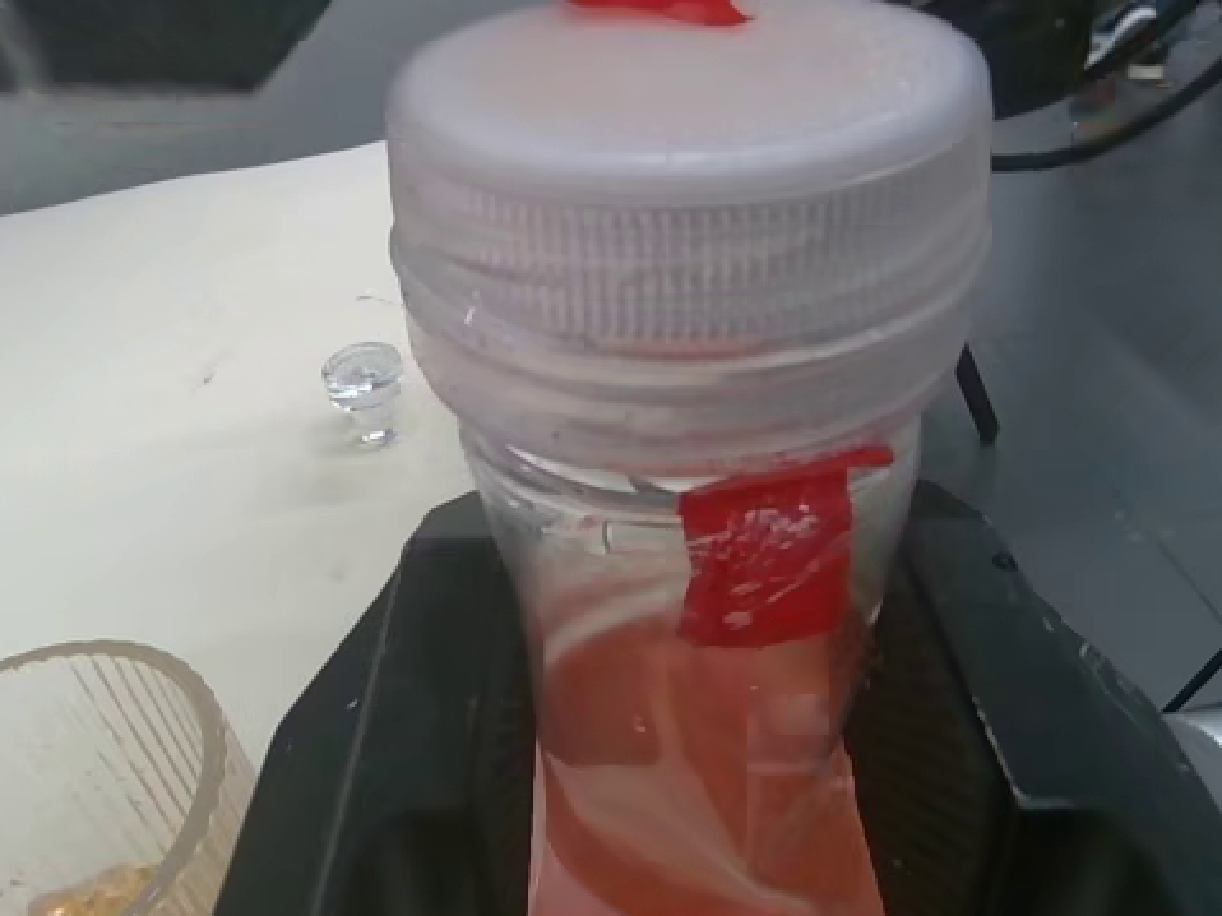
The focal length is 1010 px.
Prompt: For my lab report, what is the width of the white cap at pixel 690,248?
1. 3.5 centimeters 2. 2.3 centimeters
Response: 1

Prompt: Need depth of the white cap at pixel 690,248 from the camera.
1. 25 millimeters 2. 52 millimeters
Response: 2

